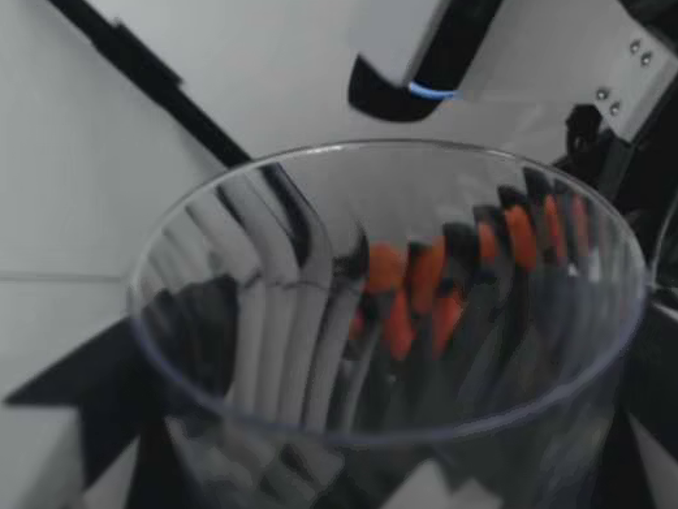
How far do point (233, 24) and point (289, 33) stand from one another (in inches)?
2.26

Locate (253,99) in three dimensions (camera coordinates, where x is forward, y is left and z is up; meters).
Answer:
(0.862, 0.088, 0.160)

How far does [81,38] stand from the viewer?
0.784 meters

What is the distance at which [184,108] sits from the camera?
0.836 metres

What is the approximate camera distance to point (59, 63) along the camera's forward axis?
30.78 inches

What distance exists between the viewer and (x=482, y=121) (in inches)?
36.96

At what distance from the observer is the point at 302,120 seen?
2.894 feet

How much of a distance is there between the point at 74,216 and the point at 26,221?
4.3cm

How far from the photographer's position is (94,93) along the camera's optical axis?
797 mm

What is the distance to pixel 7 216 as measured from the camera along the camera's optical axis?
798mm

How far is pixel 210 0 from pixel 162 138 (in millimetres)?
144

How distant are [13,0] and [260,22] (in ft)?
0.747

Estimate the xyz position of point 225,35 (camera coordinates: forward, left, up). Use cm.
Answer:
(84.0, 11.3, 21.9)

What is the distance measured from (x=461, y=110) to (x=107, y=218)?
0.399 meters

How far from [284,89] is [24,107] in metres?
0.250

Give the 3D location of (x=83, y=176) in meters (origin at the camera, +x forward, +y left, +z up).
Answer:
(0.810, 0.243, 0.075)

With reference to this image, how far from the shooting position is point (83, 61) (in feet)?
2.587

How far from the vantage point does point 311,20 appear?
2.815 ft
